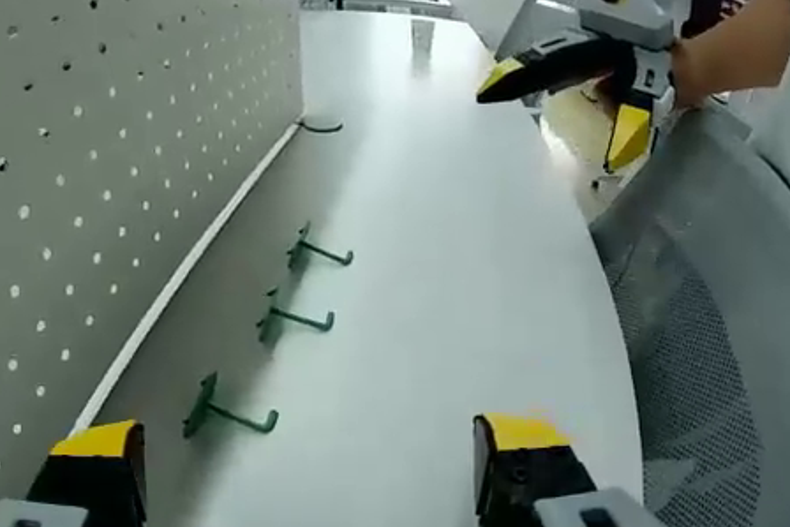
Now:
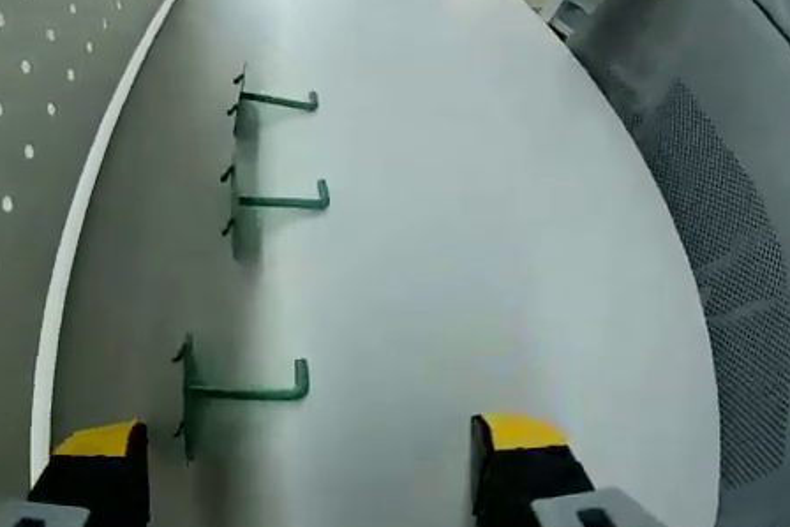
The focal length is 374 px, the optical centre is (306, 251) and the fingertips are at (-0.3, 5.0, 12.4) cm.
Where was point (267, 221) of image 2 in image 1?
[287, 328]
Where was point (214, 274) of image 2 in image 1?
[243, 346]
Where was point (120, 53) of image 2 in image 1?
[218, 187]
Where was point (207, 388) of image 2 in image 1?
[217, 405]
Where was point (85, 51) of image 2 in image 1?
[184, 169]
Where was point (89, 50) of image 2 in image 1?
[187, 169]
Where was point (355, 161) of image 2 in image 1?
[369, 304]
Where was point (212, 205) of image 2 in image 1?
[257, 308]
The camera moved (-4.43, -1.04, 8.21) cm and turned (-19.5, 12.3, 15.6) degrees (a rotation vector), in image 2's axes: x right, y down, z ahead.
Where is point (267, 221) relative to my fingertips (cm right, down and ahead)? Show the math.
Same point in image 1: (287, 328)
Lens distortion: small
Without the rotation = (287, 328) rotated by (19.5, -12.3, -15.6) degrees = (210, 214)
Shift in x = 210 − 267 = -57 px
Pixels from centre = 210 − 306 = -96 px
Depth = (focal length × move right − pixels from centre × move ahead) ÷ shift = (374 × (-4.43) − (-96) × 8.21) ÷ (-57) = (-1656.82 − (-788.16)) ÷ (-57) = -868.66 ÷ (-57) = 15.2 cm
Right of the camera = (x − centre x) × depth ÷ focal length = (267 − 306) × 15.2 ÷ 374 = -1.6 cm
Down from the camera = (y − centre y) × depth ÷ focal length = (221 − 251) × 15.2 ÷ 374 = -1.2 cm
From the fingertips = (right, down, depth) − fingertips = (-1.6, -1.2, 15.2) − (-0.3, 5.0, 12.4) = (-1.3, -6.2, 2.8) cm
Between the fingers? no
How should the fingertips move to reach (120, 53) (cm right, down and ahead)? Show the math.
Same point in image 1: (218, 187)
Lens distortion: too large to triangulate
Depth by eye ≈ 19.1 cm
Right of the camera ≈ -11.8 cm
Down from the camera ≈ -12.5 cm
From the fingertips = (right, down, depth) − fingertips = (-11.8, -12.5, 19.1) − (-0.3, 5.0, 12.4) = (-11.5, -17.5, 6.7) cm
Between the fingers? no
